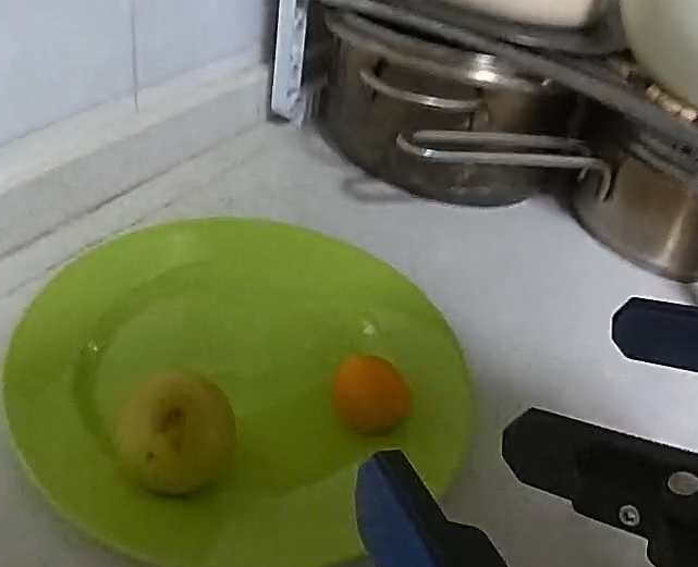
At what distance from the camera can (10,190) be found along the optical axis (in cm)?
33.7

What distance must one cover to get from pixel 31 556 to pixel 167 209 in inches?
9.76

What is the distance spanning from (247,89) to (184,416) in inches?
12.63

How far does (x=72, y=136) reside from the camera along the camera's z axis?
0.372 meters

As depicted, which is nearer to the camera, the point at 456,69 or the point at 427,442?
the point at 427,442

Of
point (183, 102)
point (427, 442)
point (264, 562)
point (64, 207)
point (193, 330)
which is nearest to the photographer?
point (264, 562)

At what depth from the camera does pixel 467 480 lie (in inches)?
11.69

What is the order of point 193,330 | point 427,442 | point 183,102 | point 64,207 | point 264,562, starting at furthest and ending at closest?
point 183,102 → point 64,207 → point 193,330 → point 427,442 → point 264,562

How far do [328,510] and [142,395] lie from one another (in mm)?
89

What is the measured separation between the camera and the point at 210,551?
9.06 inches

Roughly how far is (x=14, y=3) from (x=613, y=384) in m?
0.390

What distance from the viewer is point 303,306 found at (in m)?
0.359

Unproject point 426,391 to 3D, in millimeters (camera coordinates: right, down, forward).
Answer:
(38, 50, 316)

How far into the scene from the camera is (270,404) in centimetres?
30.5

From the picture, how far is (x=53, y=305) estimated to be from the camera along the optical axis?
0.305 meters

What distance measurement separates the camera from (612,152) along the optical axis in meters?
0.440

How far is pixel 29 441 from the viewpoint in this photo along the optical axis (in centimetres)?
24.4

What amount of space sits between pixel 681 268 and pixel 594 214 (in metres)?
0.078

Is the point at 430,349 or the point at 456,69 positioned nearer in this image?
the point at 430,349

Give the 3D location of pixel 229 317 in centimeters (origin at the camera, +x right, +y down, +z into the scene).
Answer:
(-6.2, 1.8, 34.3)

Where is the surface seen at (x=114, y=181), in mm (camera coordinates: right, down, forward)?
(-148, -67, 406)

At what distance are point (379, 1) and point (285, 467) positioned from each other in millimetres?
300

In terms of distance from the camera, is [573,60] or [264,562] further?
[573,60]
